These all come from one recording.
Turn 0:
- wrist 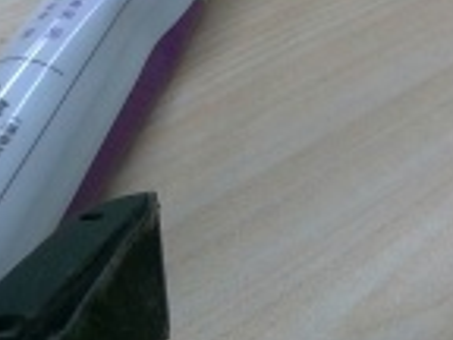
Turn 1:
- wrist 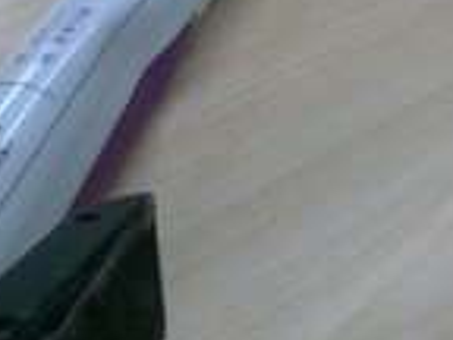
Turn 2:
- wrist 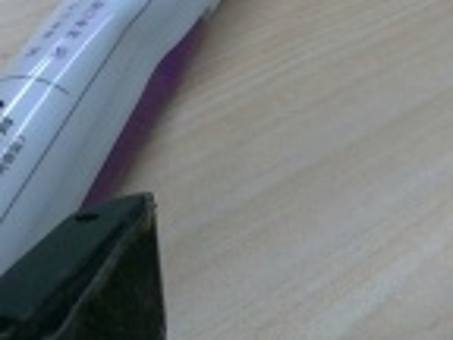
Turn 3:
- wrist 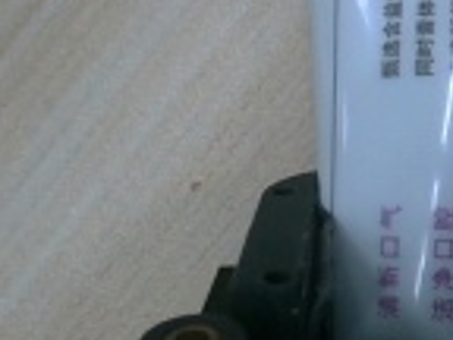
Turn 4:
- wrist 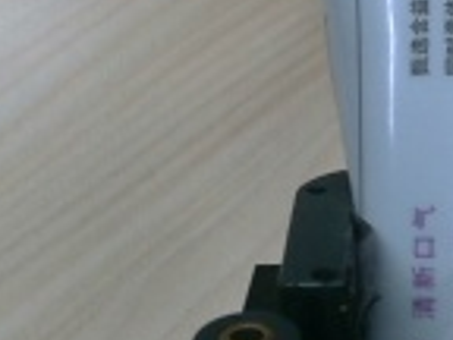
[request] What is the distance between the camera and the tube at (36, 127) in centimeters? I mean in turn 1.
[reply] The depth is 14.7 centimetres.
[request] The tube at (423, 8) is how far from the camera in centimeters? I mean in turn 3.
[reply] About 7.3 centimetres.
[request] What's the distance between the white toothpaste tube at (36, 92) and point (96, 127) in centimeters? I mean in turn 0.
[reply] It's about 1.4 centimetres.
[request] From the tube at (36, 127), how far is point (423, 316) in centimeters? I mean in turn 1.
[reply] They're about 8.9 centimetres apart.
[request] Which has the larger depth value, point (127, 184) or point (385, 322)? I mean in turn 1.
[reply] Point (127, 184), I'd say.
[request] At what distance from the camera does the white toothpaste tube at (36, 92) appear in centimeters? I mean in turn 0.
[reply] Looks like 14.4 centimetres.
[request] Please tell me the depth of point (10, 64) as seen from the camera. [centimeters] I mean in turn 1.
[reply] It's 15.9 centimetres away.
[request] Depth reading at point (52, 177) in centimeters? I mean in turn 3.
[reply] 12.3 centimetres or so.
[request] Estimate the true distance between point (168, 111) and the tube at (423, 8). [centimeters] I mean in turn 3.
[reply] Approximately 5.5 centimetres.
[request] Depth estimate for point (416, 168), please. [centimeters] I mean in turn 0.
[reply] 15.6 centimetres.
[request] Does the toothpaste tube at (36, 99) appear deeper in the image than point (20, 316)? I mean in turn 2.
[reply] Yep
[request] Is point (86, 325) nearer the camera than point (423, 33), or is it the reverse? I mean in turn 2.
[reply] That would be point (86, 325).
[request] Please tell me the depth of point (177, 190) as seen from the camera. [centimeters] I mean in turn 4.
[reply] The depth is 22.6 centimetres.
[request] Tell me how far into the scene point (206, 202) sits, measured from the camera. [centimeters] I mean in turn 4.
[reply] Somewhere near 22.1 centimetres.
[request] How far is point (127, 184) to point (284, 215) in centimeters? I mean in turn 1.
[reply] Somewhere around 3.8 centimetres.
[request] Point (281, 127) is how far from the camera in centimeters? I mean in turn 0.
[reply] 16.8 centimetres, roughly.
